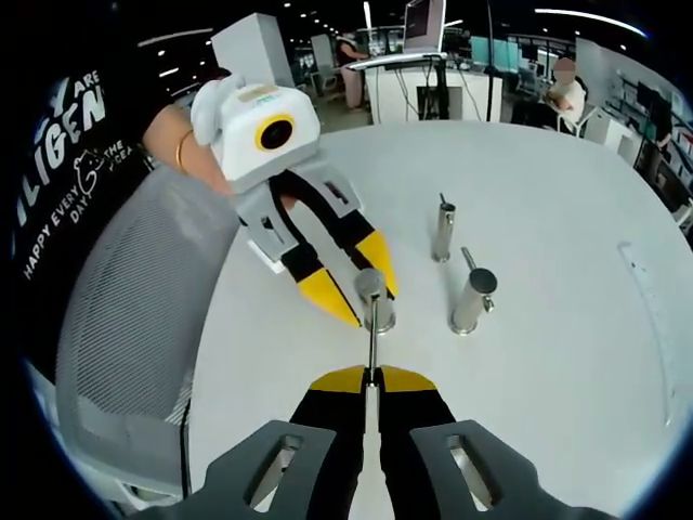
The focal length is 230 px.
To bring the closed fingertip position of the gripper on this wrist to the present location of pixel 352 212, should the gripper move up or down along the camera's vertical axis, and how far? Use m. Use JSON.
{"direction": "up", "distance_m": 0.100}

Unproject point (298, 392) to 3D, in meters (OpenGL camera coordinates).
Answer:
(-0.051, -0.105, -0.162)

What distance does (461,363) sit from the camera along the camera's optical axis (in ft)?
0.513

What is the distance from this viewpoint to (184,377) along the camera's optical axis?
0.220 meters

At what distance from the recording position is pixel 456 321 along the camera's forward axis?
0.167 metres

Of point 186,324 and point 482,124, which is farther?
point 482,124

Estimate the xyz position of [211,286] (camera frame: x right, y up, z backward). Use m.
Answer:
(-0.214, -0.031, -0.279)

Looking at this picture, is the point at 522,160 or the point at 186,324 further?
the point at 522,160

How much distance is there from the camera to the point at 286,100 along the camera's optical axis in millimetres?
104

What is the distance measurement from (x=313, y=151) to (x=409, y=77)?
6.080 feet

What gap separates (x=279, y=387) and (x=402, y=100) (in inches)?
79.66

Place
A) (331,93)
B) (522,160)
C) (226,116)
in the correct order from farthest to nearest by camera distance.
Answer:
1. (331,93)
2. (522,160)
3. (226,116)

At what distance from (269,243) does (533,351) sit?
8.94 inches

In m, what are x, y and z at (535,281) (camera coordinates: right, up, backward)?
(0.176, -0.016, -0.183)

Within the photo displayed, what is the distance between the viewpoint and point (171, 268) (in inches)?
8.69

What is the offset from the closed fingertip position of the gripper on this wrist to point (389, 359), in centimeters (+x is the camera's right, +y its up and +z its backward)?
(1.8, -1.3, -4.5)

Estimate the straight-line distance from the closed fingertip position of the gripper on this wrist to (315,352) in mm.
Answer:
73

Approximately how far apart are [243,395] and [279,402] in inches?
1.56

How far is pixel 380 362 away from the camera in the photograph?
17.0 cm

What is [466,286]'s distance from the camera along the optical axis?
138 millimetres

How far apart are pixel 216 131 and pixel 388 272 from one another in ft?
0.518

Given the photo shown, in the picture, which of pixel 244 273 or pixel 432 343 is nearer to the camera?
pixel 432 343

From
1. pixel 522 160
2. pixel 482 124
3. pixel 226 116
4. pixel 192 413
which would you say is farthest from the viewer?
pixel 482 124

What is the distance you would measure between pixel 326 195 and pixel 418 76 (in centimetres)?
188.4

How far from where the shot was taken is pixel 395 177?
0.321m

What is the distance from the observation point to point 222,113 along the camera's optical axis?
102 mm

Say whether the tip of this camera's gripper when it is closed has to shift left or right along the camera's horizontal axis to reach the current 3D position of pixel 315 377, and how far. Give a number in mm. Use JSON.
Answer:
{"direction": "left", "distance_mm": 41}
